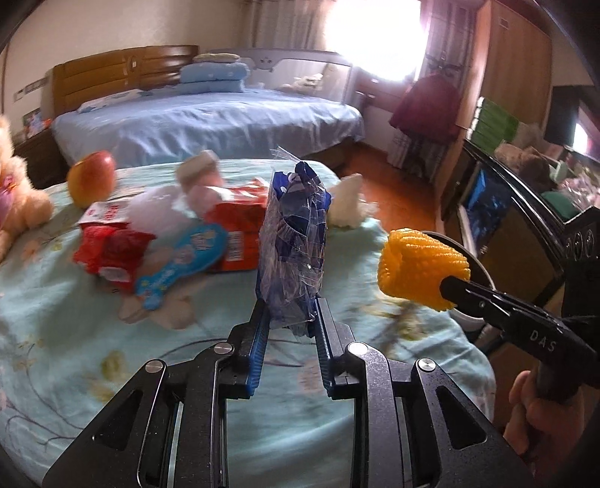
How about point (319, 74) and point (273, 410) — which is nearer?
point (273, 410)

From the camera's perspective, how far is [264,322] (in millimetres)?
96

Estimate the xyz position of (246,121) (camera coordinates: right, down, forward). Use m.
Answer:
(-0.133, -0.391, 0.644)

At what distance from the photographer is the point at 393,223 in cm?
129.8

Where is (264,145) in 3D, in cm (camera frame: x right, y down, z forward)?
(-8.2, -34.5, 73.6)

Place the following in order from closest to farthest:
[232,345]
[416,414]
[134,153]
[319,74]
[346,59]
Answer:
1. [416,414]
2. [232,345]
3. [134,153]
4. [346,59]
5. [319,74]

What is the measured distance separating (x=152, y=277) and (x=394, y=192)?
1.817 meters

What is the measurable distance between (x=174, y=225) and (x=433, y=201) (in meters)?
2.088

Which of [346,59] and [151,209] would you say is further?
[346,59]

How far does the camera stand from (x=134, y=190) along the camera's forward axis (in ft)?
0.994

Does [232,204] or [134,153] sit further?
[134,153]

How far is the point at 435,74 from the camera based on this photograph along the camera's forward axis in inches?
51.72

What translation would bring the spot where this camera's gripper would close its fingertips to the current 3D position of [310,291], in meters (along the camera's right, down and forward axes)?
(0.010, -0.013, -0.023)

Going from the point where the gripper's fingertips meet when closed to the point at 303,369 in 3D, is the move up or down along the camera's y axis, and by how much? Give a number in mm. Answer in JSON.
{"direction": "down", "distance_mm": 58}

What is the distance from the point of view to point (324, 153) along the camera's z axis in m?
1.277

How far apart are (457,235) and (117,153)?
49.16 inches

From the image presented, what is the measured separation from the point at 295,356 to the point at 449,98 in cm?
227.9

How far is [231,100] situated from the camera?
1053 mm

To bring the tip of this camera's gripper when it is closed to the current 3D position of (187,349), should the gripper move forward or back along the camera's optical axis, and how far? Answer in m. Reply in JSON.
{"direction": "forward", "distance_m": 0.023}

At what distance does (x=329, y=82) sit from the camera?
158.7 centimetres

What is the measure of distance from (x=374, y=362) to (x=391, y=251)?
0.105 metres

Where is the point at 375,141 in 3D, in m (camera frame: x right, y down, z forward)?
(1.004, -1.207, 2.342)

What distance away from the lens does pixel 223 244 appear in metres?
0.212

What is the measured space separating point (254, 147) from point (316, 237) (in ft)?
2.193

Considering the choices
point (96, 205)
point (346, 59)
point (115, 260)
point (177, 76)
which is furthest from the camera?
point (177, 76)

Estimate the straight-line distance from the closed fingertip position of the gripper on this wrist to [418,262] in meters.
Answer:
0.091

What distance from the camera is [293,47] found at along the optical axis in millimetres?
1939
